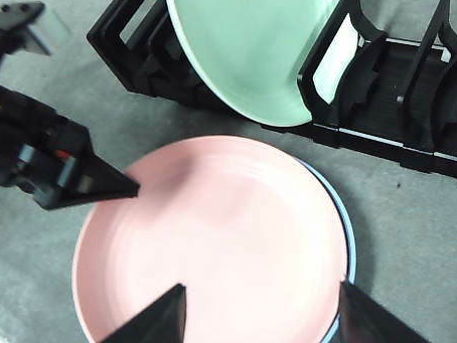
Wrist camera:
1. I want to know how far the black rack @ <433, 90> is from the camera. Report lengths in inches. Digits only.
14.4
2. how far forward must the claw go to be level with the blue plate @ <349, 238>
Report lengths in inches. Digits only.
7.3
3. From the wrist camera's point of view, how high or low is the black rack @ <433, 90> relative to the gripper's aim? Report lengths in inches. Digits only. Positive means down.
-0.5
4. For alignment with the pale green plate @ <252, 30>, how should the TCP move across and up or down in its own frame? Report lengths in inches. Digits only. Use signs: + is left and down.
+0.3, -2.3
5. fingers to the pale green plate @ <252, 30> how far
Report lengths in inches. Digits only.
11.5
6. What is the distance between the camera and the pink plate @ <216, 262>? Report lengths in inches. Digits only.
14.5
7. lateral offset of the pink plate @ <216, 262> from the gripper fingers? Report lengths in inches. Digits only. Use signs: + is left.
+1.4
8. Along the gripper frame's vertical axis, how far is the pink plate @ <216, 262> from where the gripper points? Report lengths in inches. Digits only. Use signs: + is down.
+4.6
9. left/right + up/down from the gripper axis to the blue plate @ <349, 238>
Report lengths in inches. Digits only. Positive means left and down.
-2.5, +3.1
